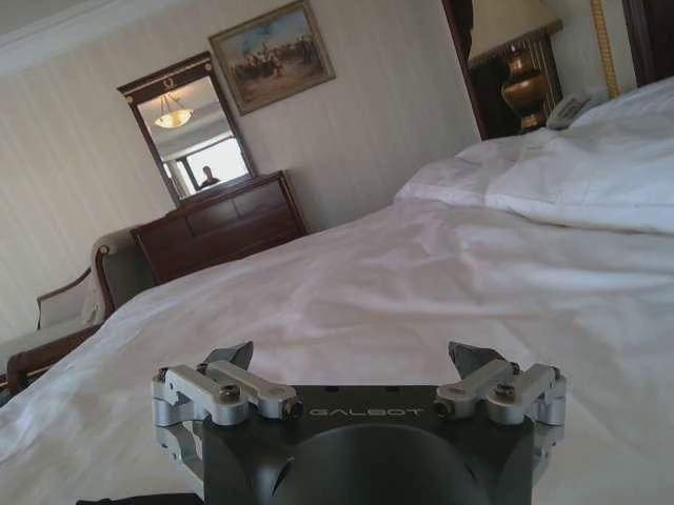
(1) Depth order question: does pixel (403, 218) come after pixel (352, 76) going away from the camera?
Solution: no
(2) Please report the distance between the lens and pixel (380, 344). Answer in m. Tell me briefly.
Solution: Depth: 0.48 meters.
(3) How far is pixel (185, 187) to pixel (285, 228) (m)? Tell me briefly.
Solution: 0.96 meters
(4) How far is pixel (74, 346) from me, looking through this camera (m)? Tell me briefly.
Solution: Maybe 1.51 meters.
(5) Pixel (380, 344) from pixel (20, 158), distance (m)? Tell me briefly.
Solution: About 3.77 meters, straight-line.
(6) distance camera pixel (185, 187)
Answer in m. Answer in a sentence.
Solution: That's 3.25 meters.
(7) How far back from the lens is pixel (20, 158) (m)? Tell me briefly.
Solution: 3.18 meters, roughly.
